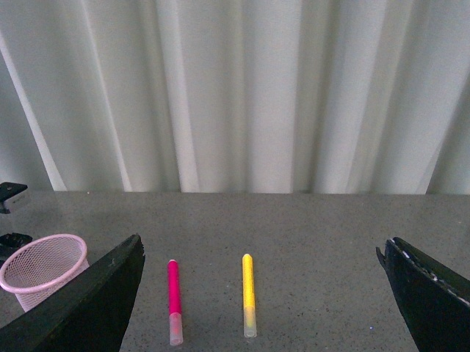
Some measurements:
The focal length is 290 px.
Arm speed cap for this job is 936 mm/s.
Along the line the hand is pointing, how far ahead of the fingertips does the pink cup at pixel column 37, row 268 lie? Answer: 18.4 cm
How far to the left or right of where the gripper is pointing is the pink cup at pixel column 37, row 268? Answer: left: 25.8 cm
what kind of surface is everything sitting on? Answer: It's all on a flat dark grey surface with a slightly speckled look.
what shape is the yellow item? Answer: long, thin stick
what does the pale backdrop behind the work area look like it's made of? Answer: It looks like fabric, hanging in folds like a curtain.
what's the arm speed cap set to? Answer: 936 mm/s
